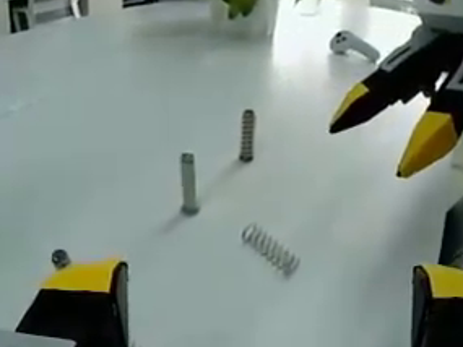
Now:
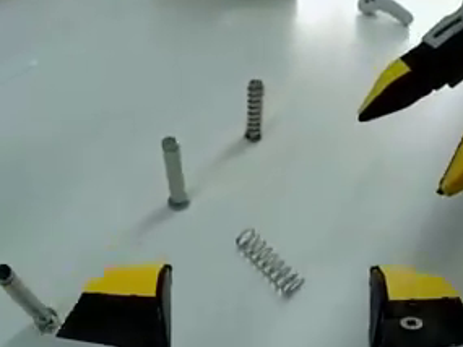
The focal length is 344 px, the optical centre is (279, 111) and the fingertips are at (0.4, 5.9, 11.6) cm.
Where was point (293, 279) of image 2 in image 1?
[291, 261]
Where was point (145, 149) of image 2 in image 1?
[144, 173]
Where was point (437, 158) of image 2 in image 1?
[398, 154]
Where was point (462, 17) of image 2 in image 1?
[410, 46]
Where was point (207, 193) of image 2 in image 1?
[212, 202]
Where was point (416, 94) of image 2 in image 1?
[376, 109]
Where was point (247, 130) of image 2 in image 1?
[241, 153]
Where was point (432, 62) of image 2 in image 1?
[387, 83]
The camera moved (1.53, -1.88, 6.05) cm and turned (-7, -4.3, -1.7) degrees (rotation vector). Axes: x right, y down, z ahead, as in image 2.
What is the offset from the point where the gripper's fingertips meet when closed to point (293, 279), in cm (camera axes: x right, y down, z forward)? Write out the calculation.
In image 1: (291, 261)
Lens distortion: large, but it has little effect on this depth
Without the rotation = (291, 261) rotated by (7, 4.3, 1.7) degrees = (312, 215)
Shift in y = 215 - 279 = -64 px
Pixels from centre = 215 - 111 = 104 px
Depth = (focal length * move down - pixels from centre * move ahead) / shift = (344 * (-1.88) - 104 * 6.05) / (-64) = (-646.72 - 629.2) / (-64) = -1275.92 / (-64) = 19.9 cm
Right of the camera: about 0.9 cm
Down from the camera: about 10.6 cm
From the fingertips = (right, down, depth) - fingertips = (0.9, 10.6, 19.9) - (0.4, 5.9, 11.6) = (0.5, 4.7, 8.3) cm
Would the fingertips close on that exact spot? no
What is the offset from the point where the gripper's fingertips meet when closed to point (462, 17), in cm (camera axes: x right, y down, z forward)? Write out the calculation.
In image 1: (410, 46)
Lens distortion: too large to triangulate
Depth: about 21.2 cm
Right of the camera: about 12.9 cm
Down from the camera: about -6.6 cm
From the fingertips = (right, down, depth) - fingertips = (12.9, -6.6, 21.2) - (0.4, 5.9, 11.6) = (12.5, -12.5, 9.6) cm
Would the fingertips close on that exact spot? no
